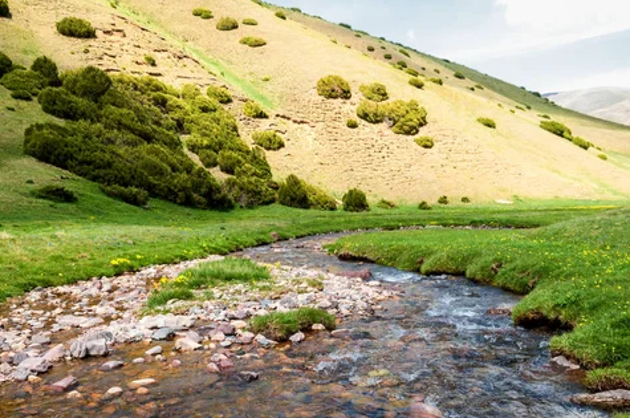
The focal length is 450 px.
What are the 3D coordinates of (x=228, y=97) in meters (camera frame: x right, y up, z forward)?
(-14.15, 18.44, 77.10)

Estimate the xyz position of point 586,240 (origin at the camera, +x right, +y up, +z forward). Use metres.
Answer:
(14.64, -1.71, 23.41)

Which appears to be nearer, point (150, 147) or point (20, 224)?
point (20, 224)

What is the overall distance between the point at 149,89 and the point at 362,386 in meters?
66.3

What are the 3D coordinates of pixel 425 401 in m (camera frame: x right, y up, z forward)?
(2.49, -4.35, 9.97)

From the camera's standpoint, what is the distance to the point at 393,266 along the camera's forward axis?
27832mm

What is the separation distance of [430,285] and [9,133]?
45984mm

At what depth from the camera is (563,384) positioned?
10.4 metres

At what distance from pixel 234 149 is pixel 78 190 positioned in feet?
84.0

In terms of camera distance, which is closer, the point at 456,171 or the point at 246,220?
the point at 246,220

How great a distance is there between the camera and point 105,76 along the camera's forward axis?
61414 mm

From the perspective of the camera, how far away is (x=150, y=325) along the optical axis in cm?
1498

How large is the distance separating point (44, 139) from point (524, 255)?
44.5 metres

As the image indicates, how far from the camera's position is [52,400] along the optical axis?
33.4ft

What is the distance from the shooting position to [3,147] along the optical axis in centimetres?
4530

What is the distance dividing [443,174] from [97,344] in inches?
2603

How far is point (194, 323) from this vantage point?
15.4 m

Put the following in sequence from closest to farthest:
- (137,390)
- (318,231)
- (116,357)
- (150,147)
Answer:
(137,390), (116,357), (318,231), (150,147)

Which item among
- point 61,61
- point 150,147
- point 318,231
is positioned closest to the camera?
point 318,231

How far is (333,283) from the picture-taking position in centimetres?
2203

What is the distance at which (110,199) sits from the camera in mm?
43468

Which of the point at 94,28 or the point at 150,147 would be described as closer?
the point at 150,147

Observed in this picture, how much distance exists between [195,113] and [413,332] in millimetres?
60683
